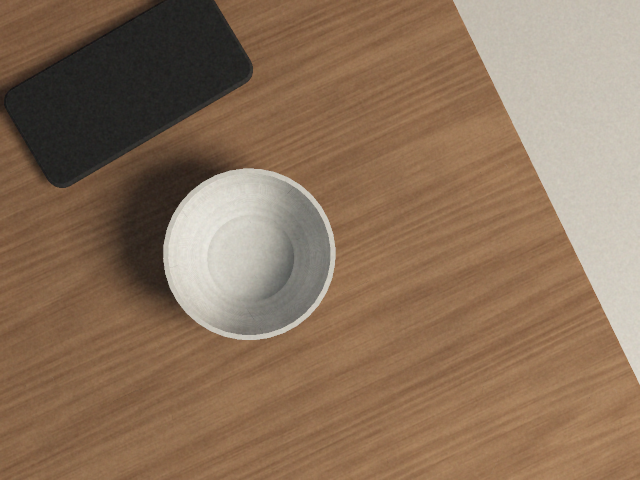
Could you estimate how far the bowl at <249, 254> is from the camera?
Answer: about 865 millimetres
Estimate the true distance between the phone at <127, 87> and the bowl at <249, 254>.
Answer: about 131 millimetres
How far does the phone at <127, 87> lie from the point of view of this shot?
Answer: about 867 millimetres
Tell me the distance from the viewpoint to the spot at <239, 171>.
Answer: about 832 millimetres
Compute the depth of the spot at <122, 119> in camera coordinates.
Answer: about 865 millimetres
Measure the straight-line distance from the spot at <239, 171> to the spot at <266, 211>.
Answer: about 43 millimetres
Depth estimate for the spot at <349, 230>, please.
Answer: about 872 millimetres
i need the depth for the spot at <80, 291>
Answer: about 864 millimetres
